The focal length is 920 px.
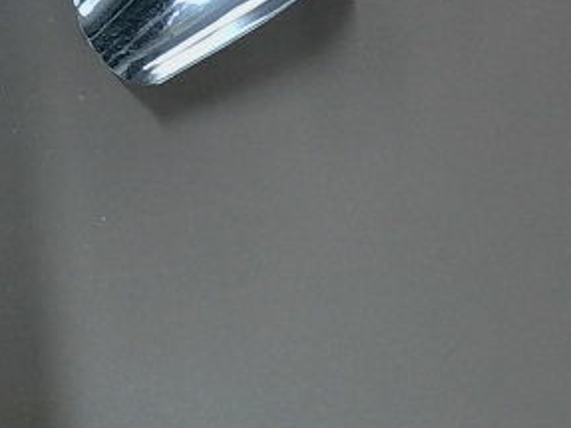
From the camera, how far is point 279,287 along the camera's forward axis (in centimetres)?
46.2

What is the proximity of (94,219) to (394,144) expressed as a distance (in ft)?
0.507

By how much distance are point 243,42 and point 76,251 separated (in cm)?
13.5

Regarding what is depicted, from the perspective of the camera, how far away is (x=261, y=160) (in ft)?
1.520

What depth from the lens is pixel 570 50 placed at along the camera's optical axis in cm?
47.5

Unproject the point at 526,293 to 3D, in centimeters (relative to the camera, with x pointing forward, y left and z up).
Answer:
(47.1, -11.6, -3.9)

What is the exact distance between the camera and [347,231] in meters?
0.465

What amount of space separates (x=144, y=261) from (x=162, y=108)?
0.256 ft

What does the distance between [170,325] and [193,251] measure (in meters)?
0.039

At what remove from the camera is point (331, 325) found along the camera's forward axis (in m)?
0.464

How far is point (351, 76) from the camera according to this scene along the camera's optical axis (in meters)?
0.467

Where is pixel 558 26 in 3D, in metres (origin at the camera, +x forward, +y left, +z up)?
(0.475, -0.132, 0.092)

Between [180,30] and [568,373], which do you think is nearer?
[180,30]

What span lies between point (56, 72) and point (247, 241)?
0.130 meters

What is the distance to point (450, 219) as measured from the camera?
0.469 metres

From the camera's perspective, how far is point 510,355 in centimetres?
46.9

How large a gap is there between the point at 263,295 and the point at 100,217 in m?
0.091

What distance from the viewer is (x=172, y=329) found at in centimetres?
45.8

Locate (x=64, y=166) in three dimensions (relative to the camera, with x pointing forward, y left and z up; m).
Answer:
(0.456, 0.111, 0.024)
